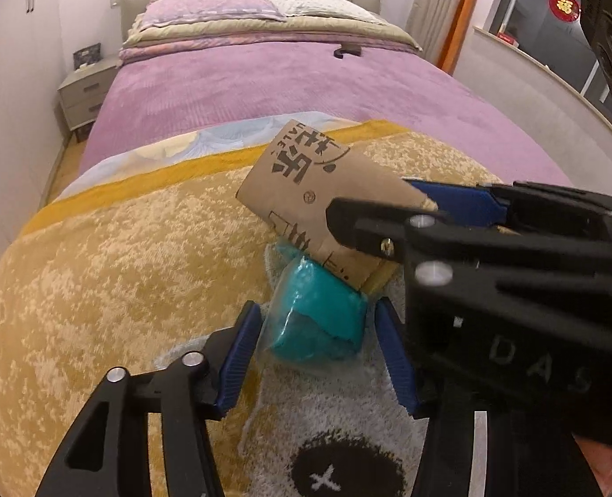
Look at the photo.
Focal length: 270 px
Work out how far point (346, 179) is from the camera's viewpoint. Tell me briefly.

Looks like 4.3 inches.

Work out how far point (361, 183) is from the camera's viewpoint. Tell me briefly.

Looks like 4.3 inches.

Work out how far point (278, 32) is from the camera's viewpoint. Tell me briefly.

Looks like 39.9 inches.

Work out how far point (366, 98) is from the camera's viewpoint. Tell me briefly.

Looks like 28.4 inches.

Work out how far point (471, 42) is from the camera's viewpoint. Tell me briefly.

Looks like 54.8 inches.

